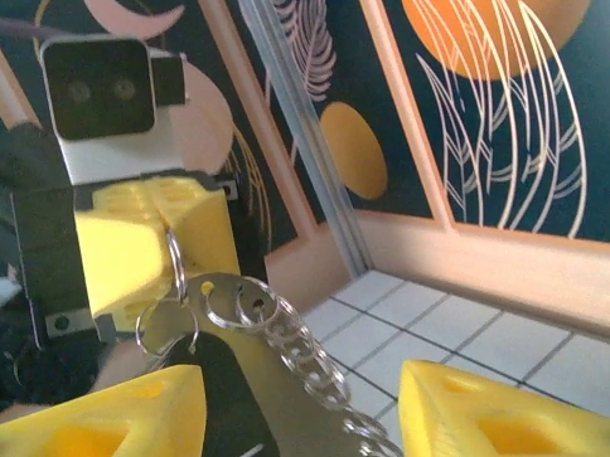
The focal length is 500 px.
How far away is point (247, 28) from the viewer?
2.765 feet

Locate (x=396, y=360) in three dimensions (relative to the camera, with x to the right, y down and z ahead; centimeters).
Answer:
(12.2, 17.6, 67.7)

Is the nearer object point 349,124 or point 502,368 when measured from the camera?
point 502,368

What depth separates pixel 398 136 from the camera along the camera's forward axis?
72.9 centimetres

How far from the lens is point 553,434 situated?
0.228 ft

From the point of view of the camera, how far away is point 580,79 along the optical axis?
46.8 cm

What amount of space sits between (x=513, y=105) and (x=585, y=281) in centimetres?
22.1

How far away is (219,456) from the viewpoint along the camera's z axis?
0.15m

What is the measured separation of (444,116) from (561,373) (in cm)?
32.7

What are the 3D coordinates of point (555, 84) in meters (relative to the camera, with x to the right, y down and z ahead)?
(0.248, -0.143, 0.491)

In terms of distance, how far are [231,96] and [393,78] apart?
302 mm

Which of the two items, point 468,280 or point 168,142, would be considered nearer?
point 168,142

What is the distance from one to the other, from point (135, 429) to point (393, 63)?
66.1cm

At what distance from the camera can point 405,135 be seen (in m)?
0.72

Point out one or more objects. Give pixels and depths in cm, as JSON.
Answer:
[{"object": "black key", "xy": [226, 408], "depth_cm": 14.9}]

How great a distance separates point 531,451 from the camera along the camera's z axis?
0.07m

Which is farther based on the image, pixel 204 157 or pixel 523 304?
pixel 204 157

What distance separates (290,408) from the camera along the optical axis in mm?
154
